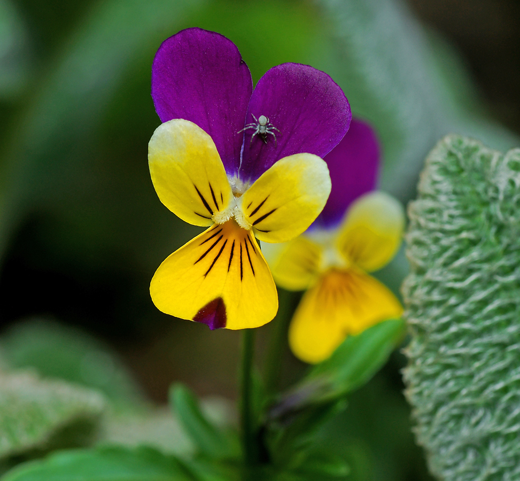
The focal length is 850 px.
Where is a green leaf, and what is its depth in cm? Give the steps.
Position in the image: (343, 368)
Opposite edges: (273, 416), (403, 325)
Apparent size = √((403 - 273)² + (416 - 325)²) = 159 px
Actual size ≈ 1.8 cm
Depth = focal length × actual size / apparent size = 850 × 1.8 / 159 = 9.6 cm
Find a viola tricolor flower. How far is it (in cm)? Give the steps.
Position in the image: (235, 171)
Opposite edges: (220, 325), (235, 47)
Apparent size = √((235 - 220)² + (325 - 47)²) = 278 px
Actual size ≈ 2.3 cm
Depth = focal length × actual size / apparent size = 850 × 2.3 / 278 = 7.0 cm
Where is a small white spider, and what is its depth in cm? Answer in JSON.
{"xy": [261, 128], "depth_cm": 7.1}
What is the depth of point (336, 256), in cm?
10.0
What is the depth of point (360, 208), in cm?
9.6
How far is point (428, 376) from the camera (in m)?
0.085
